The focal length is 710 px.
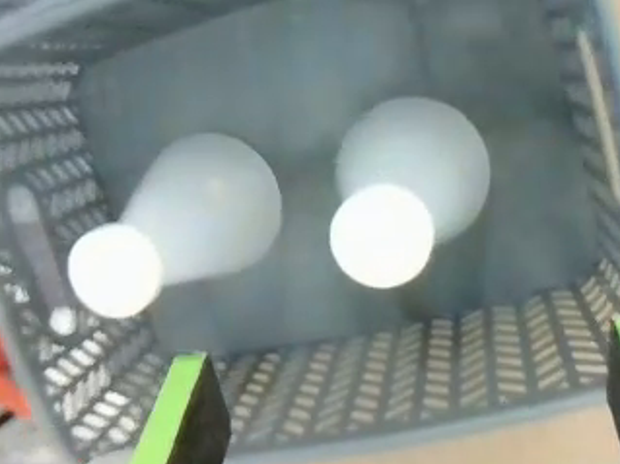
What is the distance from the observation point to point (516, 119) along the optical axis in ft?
1.22

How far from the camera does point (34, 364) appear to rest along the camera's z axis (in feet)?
1.13

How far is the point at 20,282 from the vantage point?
1.143 ft

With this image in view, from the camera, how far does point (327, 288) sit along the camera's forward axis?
41.8 cm

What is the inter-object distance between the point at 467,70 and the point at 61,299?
256 millimetres

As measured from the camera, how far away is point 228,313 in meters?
0.44

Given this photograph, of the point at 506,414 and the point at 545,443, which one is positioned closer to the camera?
the point at 506,414

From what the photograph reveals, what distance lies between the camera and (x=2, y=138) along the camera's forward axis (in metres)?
0.35

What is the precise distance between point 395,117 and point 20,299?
0.22 metres

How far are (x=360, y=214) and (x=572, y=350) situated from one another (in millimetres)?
134

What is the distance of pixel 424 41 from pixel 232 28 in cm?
11.1

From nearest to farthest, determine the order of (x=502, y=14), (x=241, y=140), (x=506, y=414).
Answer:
1. (x=506, y=414)
2. (x=502, y=14)
3. (x=241, y=140)

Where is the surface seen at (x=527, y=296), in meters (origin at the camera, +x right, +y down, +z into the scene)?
(0.125, 0.039, 0.393)

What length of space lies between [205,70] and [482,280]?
0.663 feet

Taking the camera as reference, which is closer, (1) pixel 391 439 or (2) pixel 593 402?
(2) pixel 593 402

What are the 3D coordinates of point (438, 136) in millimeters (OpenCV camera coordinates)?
(65, -48, 354)

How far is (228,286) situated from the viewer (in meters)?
0.43

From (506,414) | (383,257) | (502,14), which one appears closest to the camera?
(383,257)

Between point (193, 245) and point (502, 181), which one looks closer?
point (193, 245)

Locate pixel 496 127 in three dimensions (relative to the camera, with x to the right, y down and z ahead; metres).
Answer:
(0.102, -0.057, 0.375)

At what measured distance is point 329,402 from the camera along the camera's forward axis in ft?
1.13

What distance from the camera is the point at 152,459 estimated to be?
11.1 centimetres

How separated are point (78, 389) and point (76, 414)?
0.048 feet
